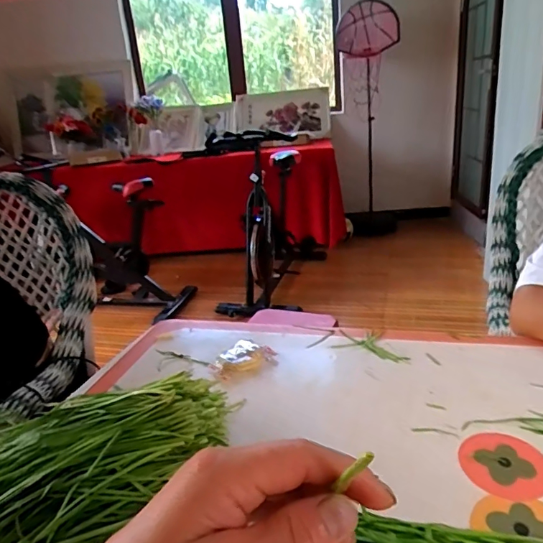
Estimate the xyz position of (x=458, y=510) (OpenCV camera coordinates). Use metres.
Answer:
(0.190, 0.242, 0.465)

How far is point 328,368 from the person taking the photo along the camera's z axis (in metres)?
0.735

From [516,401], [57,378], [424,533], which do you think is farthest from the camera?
[57,378]

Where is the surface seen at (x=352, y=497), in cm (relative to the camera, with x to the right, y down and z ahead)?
(3.3, 9.3, 18.9)

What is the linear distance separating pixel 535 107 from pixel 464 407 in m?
1.798

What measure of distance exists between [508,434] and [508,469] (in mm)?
57

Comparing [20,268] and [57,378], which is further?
[20,268]

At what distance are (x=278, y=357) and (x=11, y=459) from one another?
1.310 ft

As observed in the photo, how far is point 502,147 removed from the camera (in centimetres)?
219.2

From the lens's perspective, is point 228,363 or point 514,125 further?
point 514,125

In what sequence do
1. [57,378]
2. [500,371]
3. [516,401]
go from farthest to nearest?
[57,378], [500,371], [516,401]

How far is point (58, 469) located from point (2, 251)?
3.035 feet

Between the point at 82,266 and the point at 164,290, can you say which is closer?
the point at 82,266

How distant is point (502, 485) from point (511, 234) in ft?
2.930

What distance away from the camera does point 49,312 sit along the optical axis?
48.83 inches

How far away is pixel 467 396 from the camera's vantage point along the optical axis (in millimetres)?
632

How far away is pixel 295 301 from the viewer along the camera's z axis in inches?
99.61

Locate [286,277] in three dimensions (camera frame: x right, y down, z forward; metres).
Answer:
(0.092, 0.038, 2.861)

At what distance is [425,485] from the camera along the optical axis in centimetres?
49.6

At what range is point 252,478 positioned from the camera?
183 mm

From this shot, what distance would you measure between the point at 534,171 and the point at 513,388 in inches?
30.47

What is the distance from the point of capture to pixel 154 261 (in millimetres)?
2736

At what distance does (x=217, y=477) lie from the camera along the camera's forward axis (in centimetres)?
18.6
